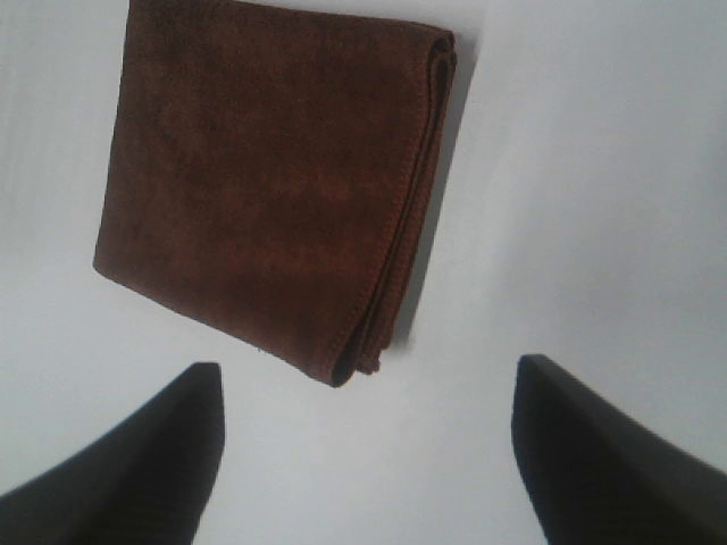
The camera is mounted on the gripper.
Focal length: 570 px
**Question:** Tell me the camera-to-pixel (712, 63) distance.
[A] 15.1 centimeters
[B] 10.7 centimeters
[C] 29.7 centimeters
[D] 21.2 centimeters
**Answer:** D

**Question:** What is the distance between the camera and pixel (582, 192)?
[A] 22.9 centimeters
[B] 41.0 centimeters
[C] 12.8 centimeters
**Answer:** A

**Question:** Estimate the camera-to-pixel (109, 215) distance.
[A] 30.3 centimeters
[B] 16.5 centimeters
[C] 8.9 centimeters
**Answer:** A

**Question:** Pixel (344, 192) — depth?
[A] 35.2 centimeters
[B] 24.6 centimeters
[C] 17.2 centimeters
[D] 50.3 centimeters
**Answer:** B

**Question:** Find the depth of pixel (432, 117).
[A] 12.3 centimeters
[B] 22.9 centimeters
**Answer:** B

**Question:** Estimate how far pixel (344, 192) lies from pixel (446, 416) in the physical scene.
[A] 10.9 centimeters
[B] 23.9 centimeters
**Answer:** A

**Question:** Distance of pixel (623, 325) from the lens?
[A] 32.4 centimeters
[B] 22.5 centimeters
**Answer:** B

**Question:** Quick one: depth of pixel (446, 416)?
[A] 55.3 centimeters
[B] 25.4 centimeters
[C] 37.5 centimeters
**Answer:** B

